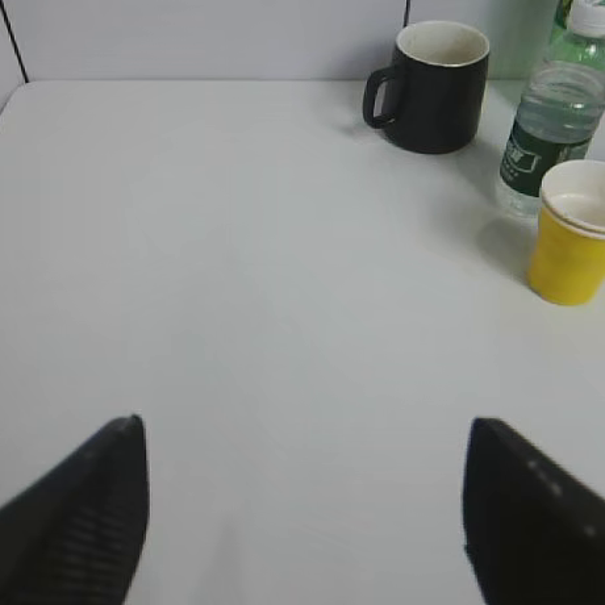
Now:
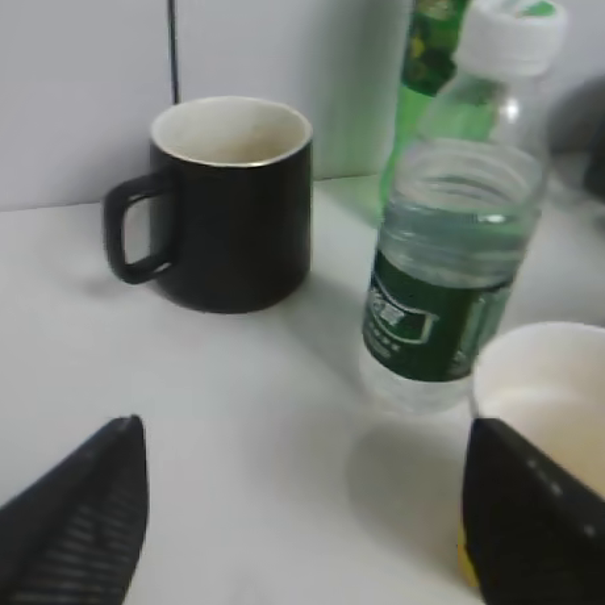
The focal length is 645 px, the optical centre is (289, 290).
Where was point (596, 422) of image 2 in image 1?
[604, 210]
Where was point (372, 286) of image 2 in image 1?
[509, 140]
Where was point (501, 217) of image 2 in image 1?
[582, 105]
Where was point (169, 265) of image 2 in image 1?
[394, 120]
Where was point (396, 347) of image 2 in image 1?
[516, 174]
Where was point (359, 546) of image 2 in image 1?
[477, 261]
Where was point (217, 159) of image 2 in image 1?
[432, 60]
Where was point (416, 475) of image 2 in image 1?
[513, 241]
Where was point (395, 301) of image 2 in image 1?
[519, 148]
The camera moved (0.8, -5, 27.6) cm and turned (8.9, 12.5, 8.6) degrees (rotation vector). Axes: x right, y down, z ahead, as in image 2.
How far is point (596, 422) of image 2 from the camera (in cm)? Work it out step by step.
Match in image 1: (604, 210)
Lens distortion: small
Without the rotation = (604, 210) rotated by (-8.9, -12.5, -8.6) degrees = (435, 281)
Shift in x = 435 - 596 = -161 px
Pixels from centre = 435 - 289 = 146 px
Depth = (focal length · move right - pixels from centre · move ahead) / shift = (645 · 0.8 - 146 · 27.6) / (-161) = (516 - 4029.6) / (-161) = -3513.6 / (-161) = 21.8 cm
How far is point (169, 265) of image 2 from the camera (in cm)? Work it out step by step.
Match in image 1: (394, 120)
Lens distortion: small
Without the rotation = (394, 120) rotated by (-8.9, -12.5, -8.6) degrees = (233, 222)
Shift in x = 233 - 169 = 64 px
Pixels from centre = 233 - 289 = -56 px
Depth = (focal length · move right - pixels from centre · move ahead) / shift = (645 · 0.8 - (-56) · 27.6) / 64 = (516 - (-1545.6)) / 64 = 2061.6 / 64 = 32.2 cm
